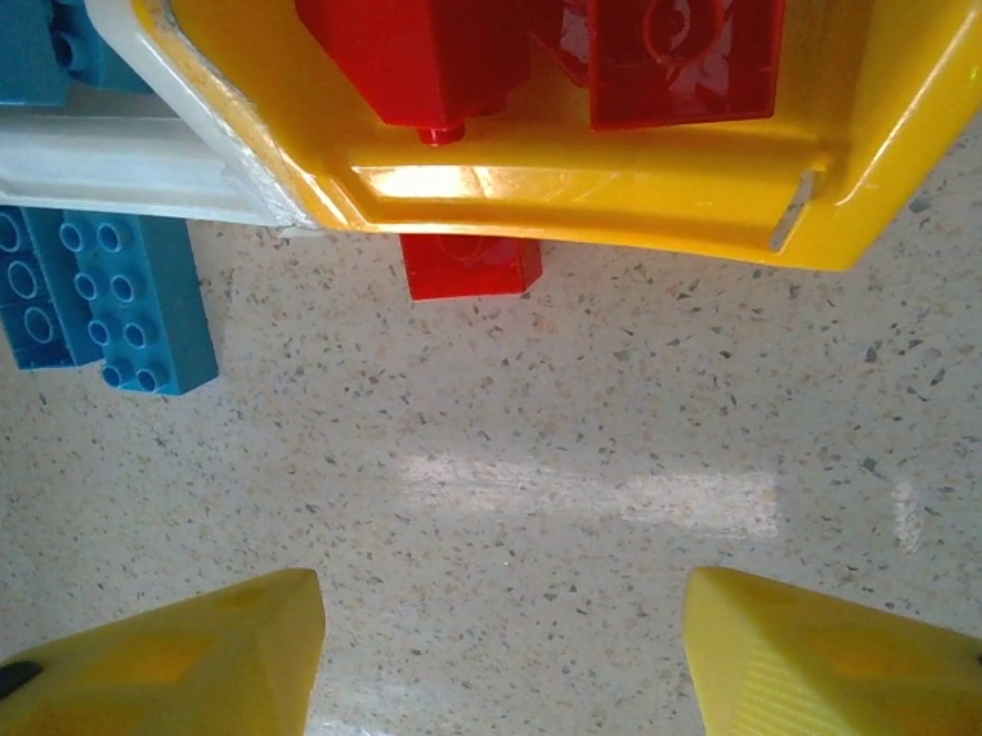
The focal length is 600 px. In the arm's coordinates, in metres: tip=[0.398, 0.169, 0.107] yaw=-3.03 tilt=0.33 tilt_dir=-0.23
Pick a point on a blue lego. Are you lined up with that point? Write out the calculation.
Blue lego: pixel (138, 275)
Going straight down, the gripper lands at: (598, 386)
Offset right in the image ~ -0.146 m
Offset up in the image ~ 0.030 m
Image right, in the arm's axes = (cos(yaw), sin(yaw)) = (cos(-3.03), sin(-3.03)) = (-0.994, -0.111)
Image up, in the arm's axes = (-sin(yaw), cos(yaw)) = (0.111, -0.994)
Move = offset right * image right + offset up * image up = -0.146 * (-0.994, -0.111) + 0.030 * (0.111, -0.994) = (0.148, -0.014) m
Goal = tip + move = (0.398, 0.169) + (0.148, -0.014) = (0.546, 0.155) m
Length of the move = sqrt(0.148**2 + (-0.014)**2) = 0.149 m
Lined up (within 0.02 m)? 0.149 >= 0.02, so no
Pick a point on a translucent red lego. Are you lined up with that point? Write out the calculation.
Translucent red lego: pixel (431, 62)
Going straight down, the gripper lands at: (598, 386)
Offset right in the image ~ -0.021 m
Offset up in the image ~ 0.080 m
Image right, in the arm's axes = (cos(yaw), sin(yaw)) = (cos(-3.03), sin(-3.03)) = (-0.994, -0.111)
Image up, in the arm's axes = (-sin(yaw), cos(yaw)) = (0.111, -0.994)
Move = offset right * image right + offset up * image up = -0.021 * (-0.994, -0.111) + 0.080 * (0.111, -0.994) = (0.030, -0.077) m
Goal = tip + move = (0.398, 0.169) + (0.030, -0.077) = (0.428, 0.092) m
Length of the move = sqrt(0.030**2 + (-0.077)**2) = 0.083 m
Lined up (within 0.02 m)? 0.083 >= 0.02, so no
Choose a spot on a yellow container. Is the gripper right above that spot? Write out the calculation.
Yellow container: pixel (800, 187)
Going straight down, the gripper lands at: (598, 386)
Offset right in the image ~ 0.040 m
Offset up in the image ~ 0.059 m
Image right, in the arm's axes = (cos(yaw), sin(yaw)) = (cos(-3.03), sin(-3.03)) = (-0.994, -0.111)
Image up, in the arm's axes = (-sin(yaw), cos(yaw)) = (0.111, -0.994)
Move = offset right * image right + offset up * image up = 0.040 * (-0.994, -0.111) + 0.059 * (0.111, -0.994) = (-0.033, -0.063) m
Goal = tip + move = (0.398, 0.169) + (-0.033, -0.063) = (0.365, 0.106) m
Length of the move = sqrt((-0.033)**2 + (-0.063)**2) = 0.071 m
Lined up (within 0.02 m)? 0.071 >= 0.02, so no
